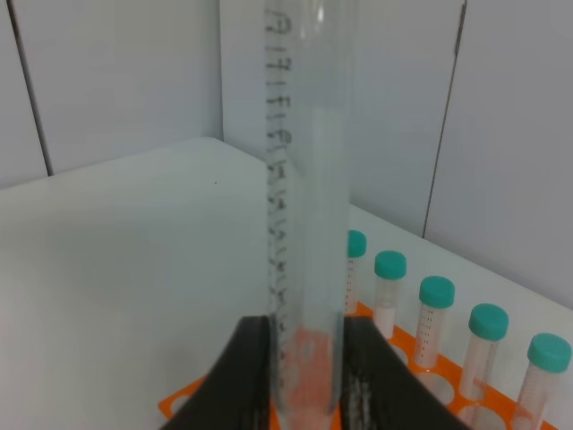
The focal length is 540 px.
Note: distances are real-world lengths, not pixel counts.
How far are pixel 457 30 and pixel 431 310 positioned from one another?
0.289 meters

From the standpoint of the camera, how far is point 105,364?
11.0 centimetres

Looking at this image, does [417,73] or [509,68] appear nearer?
[509,68]

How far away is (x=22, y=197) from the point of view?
656 millimetres

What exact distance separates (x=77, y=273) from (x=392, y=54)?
38.5 centimetres

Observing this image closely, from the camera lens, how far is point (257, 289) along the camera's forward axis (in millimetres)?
514

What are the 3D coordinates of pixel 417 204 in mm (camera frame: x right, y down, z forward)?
(147, -16, 597)

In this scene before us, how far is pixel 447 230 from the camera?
576 millimetres

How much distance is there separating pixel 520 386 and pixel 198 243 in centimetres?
49.7

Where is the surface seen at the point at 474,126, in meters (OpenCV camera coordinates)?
(0.180, -0.087, 0.515)

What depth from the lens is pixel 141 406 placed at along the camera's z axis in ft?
1.283

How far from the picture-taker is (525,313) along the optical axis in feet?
1.588

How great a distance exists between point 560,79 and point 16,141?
0.589 metres

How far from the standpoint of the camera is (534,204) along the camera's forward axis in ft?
1.622

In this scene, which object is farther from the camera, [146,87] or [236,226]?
[146,87]

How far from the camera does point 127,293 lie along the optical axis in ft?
1.649

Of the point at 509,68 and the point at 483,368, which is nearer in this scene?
the point at 483,368
